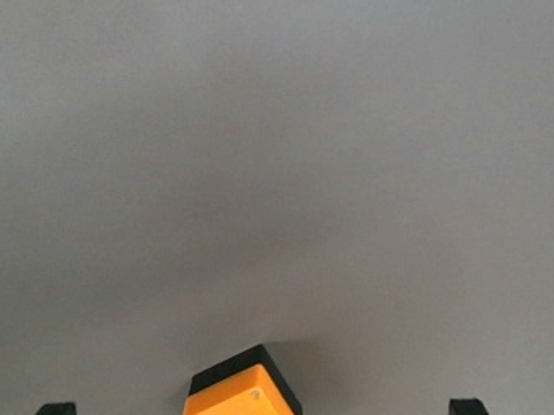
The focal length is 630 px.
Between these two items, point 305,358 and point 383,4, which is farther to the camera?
point 305,358

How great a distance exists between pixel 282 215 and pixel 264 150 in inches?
2.18

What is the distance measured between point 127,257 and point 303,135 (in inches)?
6.94

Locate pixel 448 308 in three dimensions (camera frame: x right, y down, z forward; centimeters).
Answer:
(14.6, 8.5, 53.1)

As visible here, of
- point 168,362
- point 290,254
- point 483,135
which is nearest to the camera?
point 483,135

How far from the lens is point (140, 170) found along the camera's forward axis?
1.637 feet

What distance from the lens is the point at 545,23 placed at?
45.2cm

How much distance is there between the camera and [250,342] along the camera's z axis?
547 millimetres

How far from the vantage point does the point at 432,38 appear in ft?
1.505

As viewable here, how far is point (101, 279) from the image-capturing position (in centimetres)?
53.1

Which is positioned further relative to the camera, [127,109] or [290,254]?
[290,254]

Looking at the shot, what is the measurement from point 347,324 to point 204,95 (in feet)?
0.742

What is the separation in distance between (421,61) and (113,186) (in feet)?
0.846

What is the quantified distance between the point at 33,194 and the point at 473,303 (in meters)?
0.371

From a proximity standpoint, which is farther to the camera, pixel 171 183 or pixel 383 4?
pixel 171 183

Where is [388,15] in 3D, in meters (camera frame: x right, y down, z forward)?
(0.082, -0.141, 0.455)

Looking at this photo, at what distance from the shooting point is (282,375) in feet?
1.824

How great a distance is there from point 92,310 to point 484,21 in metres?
0.391

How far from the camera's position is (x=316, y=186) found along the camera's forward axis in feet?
1.638

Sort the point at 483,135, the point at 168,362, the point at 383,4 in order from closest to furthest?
the point at 383,4 → the point at 483,135 → the point at 168,362

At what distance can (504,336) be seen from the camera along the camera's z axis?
0.539 m

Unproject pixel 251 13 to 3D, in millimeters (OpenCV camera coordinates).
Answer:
(-18, -142, 457)

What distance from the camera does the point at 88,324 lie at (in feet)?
1.788
